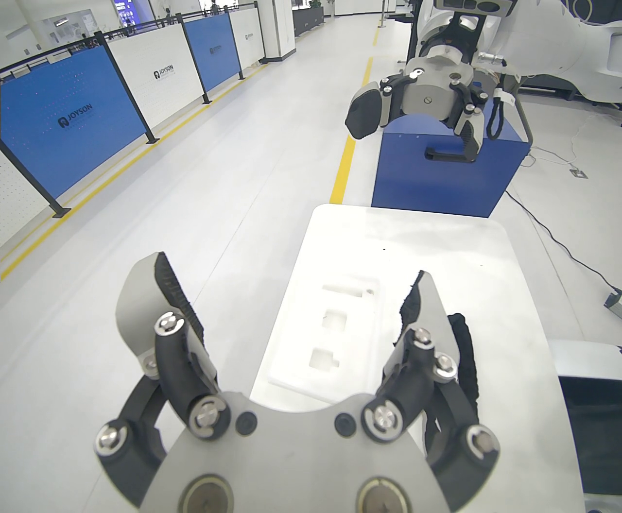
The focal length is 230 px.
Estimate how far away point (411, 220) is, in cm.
73.7
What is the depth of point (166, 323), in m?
0.081
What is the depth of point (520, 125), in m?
2.302
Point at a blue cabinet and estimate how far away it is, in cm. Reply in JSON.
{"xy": [438, 180], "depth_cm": 73.6}
